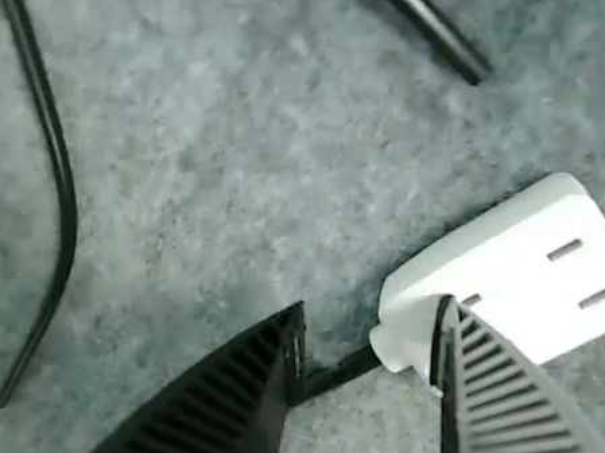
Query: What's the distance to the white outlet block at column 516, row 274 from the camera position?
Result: 11.8 cm
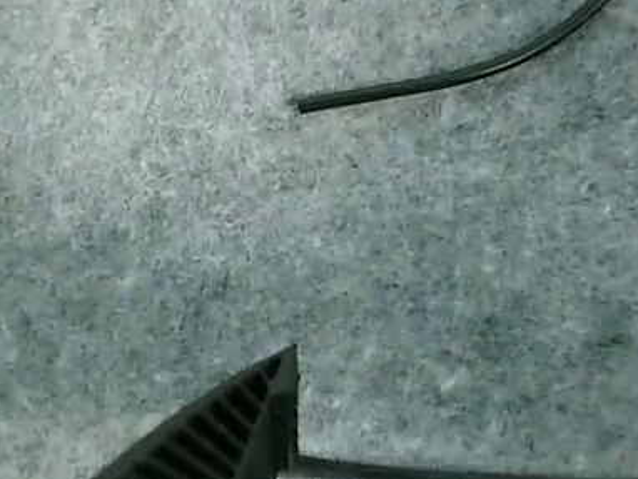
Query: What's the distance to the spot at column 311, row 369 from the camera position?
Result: 17.4 cm
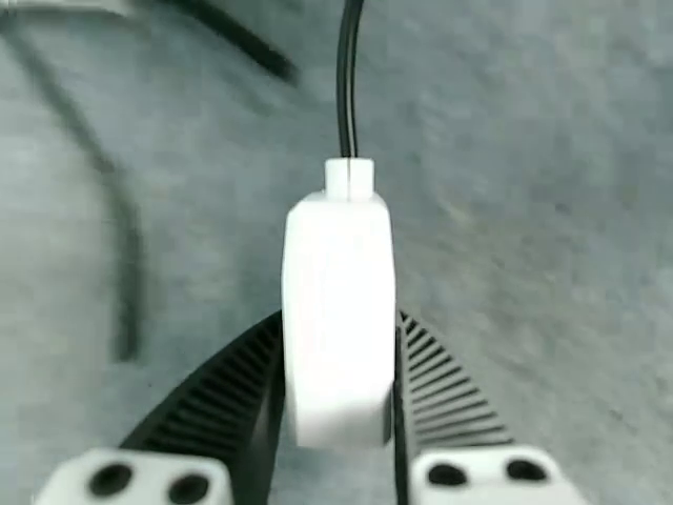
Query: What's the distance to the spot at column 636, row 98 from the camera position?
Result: 12.0 cm
